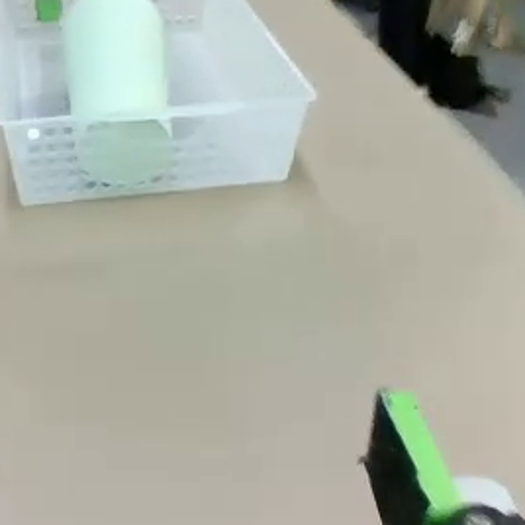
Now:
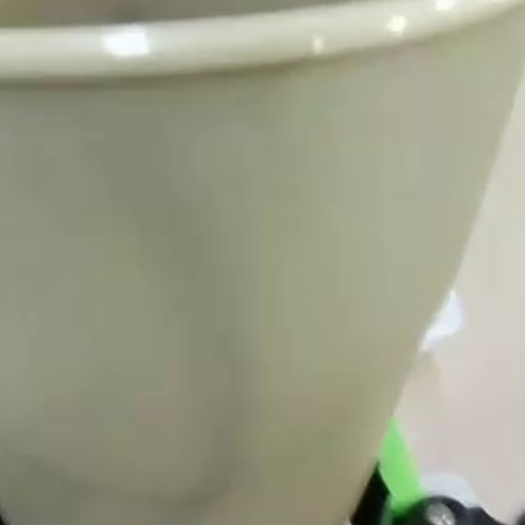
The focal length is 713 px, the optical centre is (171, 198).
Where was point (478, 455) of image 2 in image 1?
[359, 227]
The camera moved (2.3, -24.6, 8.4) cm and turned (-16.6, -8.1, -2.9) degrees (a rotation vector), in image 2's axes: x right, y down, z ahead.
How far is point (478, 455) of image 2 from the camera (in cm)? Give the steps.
Match in image 1: (359, 227)
Lens distortion: too large to triangulate
Depth: about 35.1 cm
